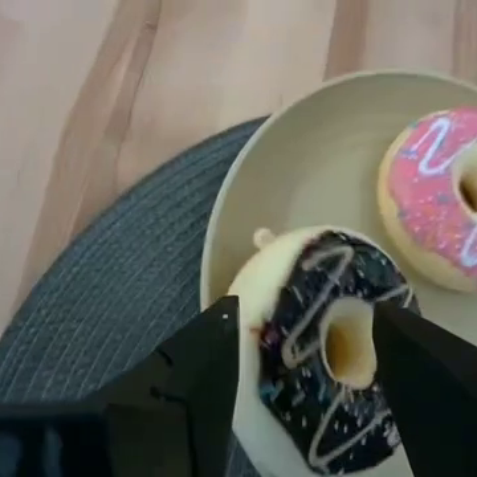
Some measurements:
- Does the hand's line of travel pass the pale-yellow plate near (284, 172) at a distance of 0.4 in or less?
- No.
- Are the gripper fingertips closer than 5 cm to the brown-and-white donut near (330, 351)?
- Yes.
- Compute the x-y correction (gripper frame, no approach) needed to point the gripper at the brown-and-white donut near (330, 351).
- Right 0.3 in and down 0.9 in.
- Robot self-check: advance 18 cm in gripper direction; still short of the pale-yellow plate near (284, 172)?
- No.
